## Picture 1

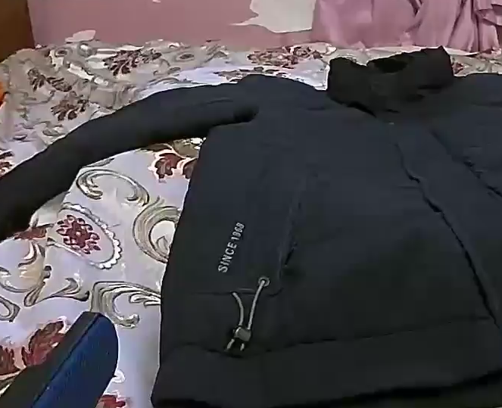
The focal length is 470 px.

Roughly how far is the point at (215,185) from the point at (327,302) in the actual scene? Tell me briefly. ~15.6 cm
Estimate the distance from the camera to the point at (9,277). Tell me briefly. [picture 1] Approximately 33.4 cm.
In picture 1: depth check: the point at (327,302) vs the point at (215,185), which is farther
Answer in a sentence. The point at (215,185) is the farther one.
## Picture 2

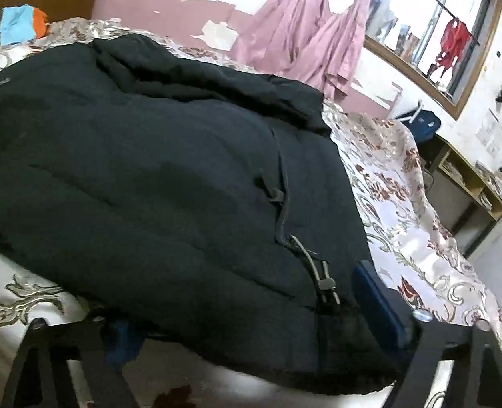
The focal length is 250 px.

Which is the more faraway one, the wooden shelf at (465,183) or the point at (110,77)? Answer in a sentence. That would be the wooden shelf at (465,183).
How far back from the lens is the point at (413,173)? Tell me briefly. 83.0 cm or so.
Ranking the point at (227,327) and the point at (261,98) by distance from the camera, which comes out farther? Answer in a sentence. It's the point at (261,98).
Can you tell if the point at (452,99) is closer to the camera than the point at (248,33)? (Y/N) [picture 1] Y.
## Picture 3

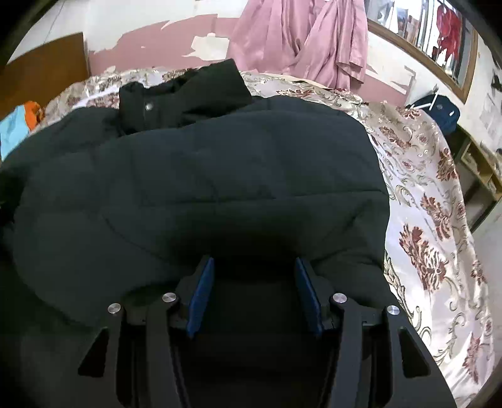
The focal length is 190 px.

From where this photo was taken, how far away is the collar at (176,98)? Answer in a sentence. Its depth is about 21.5 cm.
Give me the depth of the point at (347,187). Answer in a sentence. The point at (347,187) sits about 12.7 cm away.
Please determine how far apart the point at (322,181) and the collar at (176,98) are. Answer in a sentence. The distance is about 21.9 cm.
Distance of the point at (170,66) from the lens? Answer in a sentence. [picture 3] The point at (170,66) sits about 81.2 cm away.
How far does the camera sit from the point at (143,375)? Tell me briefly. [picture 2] 9.6 cm.
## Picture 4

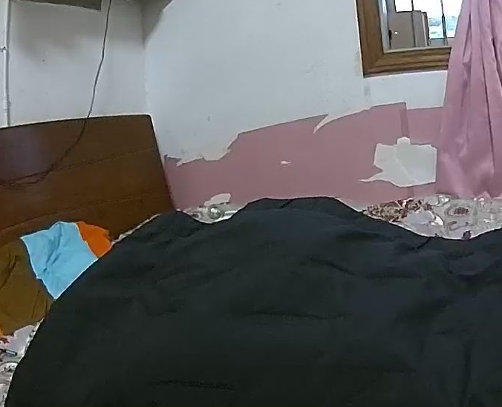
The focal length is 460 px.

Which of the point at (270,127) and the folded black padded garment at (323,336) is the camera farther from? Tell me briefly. the point at (270,127)
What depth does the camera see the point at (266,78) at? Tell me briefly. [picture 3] Depth: 65.6 cm.
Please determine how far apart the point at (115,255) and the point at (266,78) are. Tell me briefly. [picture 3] About 81.4 cm.
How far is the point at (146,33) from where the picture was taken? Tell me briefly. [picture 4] 199.4 cm or so.
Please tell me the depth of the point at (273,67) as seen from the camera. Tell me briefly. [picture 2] Estimated at 122.0 cm.
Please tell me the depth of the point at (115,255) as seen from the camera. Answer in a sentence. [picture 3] The point at (115,255) sits about 10.2 cm away.
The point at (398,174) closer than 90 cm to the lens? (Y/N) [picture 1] Y.
